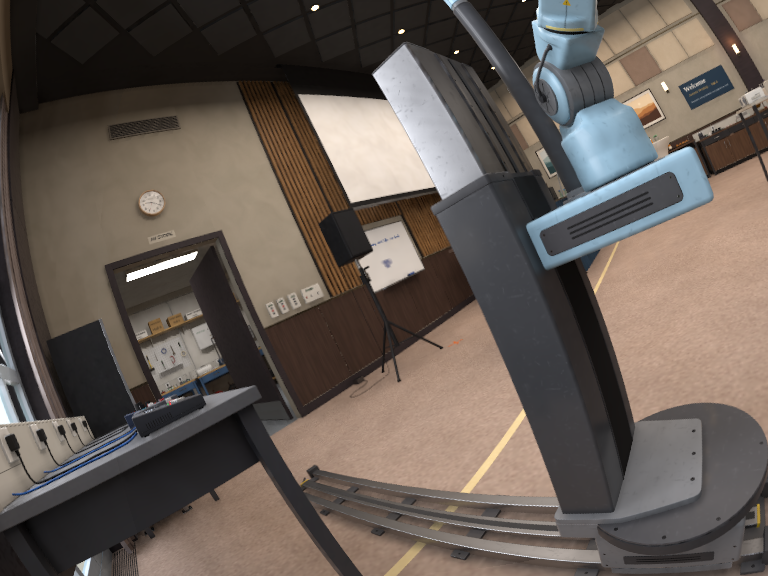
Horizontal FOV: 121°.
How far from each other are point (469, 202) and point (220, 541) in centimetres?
204.5

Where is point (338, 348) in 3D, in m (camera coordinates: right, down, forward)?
(-0.529, 0.703, 4.172)

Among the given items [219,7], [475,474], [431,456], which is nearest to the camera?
[475,474]

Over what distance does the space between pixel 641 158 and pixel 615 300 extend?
95.82 inches

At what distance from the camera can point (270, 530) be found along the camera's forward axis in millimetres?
1486

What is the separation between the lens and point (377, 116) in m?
5.53

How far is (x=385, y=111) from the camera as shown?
572.9 cm

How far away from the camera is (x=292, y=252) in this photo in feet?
13.69

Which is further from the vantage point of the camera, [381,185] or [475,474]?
[381,185]

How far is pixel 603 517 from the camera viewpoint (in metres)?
0.51

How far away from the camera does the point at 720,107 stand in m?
4.76

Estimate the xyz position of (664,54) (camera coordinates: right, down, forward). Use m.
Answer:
(6.196, -5.158, 5.155)

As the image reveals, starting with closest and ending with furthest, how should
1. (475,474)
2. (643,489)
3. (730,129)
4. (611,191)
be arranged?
(611,191)
(643,489)
(475,474)
(730,129)

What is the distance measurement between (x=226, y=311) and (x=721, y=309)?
14.401 feet

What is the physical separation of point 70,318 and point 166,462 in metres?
2.98

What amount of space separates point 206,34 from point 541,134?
4340 mm

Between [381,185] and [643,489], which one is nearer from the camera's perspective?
[643,489]

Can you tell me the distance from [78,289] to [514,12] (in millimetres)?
7764

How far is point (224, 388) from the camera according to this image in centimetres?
678.4

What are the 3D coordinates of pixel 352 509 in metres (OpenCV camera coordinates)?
(-0.137, 0.963, 1.380)

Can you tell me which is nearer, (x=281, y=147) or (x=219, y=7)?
(x=219, y=7)

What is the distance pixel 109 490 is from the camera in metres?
0.48

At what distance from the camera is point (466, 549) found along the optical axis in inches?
34.86
